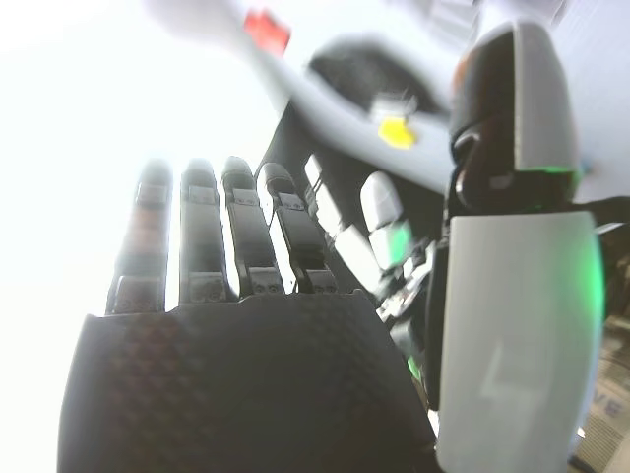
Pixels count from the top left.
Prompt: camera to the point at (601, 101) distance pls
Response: ~26.6 centimetres.

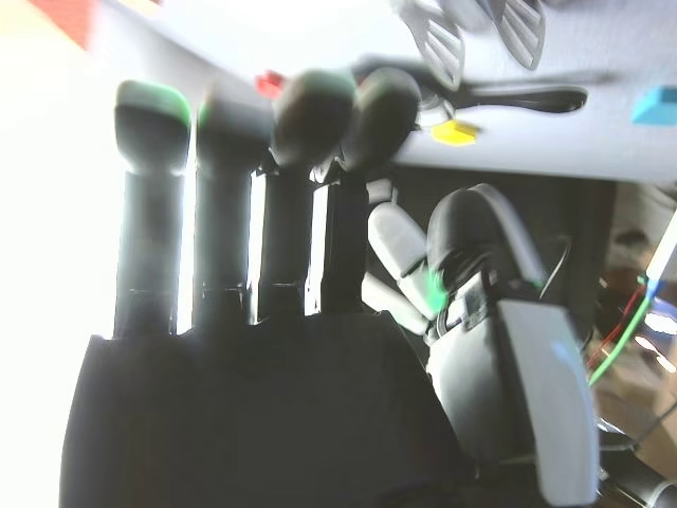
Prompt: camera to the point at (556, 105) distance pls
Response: ~33.1 centimetres.

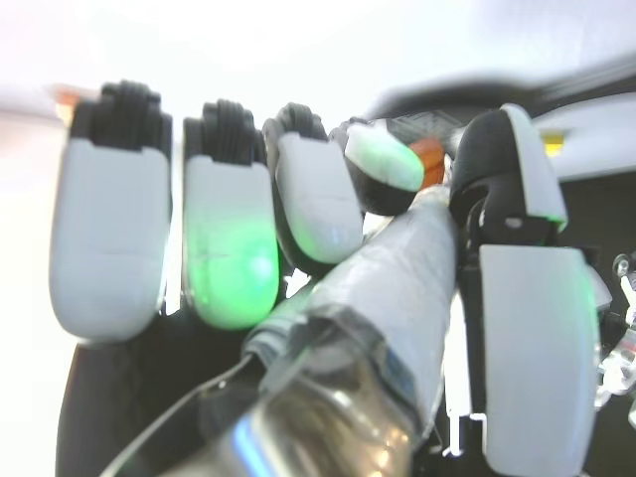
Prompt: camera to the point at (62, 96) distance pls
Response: ~20.5 centimetres.

